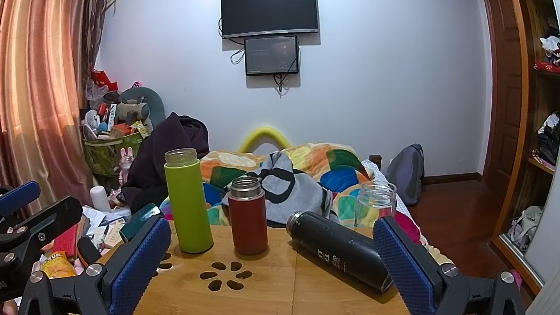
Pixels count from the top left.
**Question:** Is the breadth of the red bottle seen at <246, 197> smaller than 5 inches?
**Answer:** Yes.

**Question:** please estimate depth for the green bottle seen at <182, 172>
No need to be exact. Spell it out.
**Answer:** Fourteen inches.

